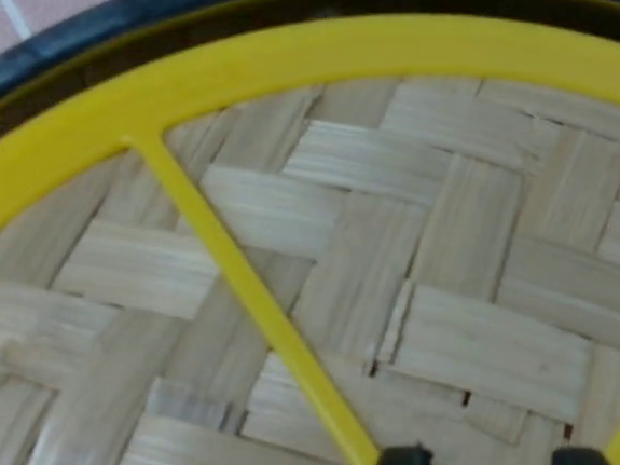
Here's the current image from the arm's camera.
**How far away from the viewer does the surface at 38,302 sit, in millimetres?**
Roughly 150 mm.

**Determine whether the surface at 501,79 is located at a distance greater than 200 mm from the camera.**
No.

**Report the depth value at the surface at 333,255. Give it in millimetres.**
Roughly 149 mm.

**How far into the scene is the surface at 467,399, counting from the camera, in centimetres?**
Roughly 13.8 cm.

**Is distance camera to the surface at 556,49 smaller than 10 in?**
Yes.

